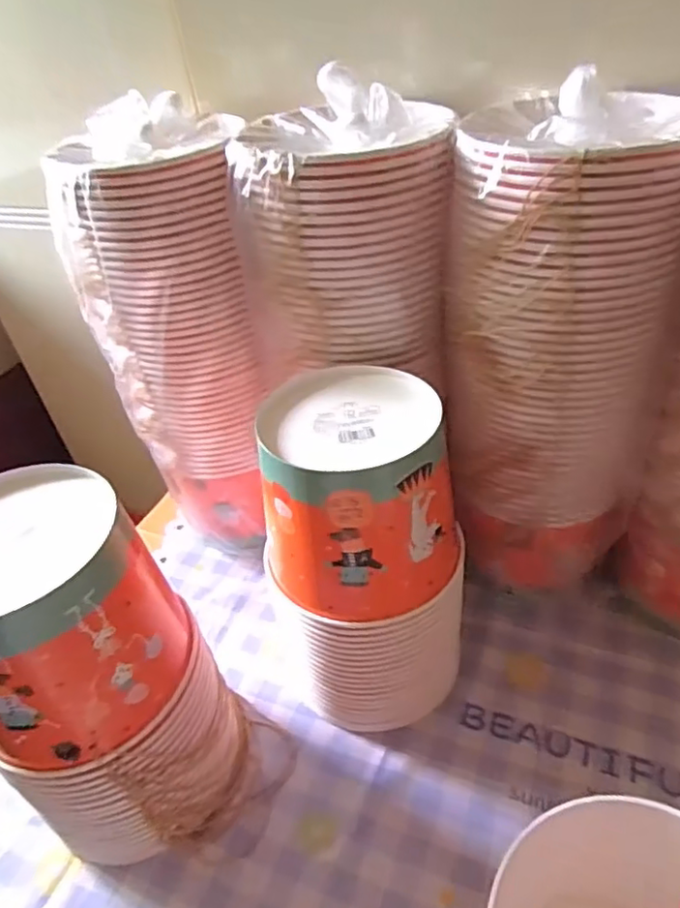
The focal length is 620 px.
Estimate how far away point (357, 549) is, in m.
0.44
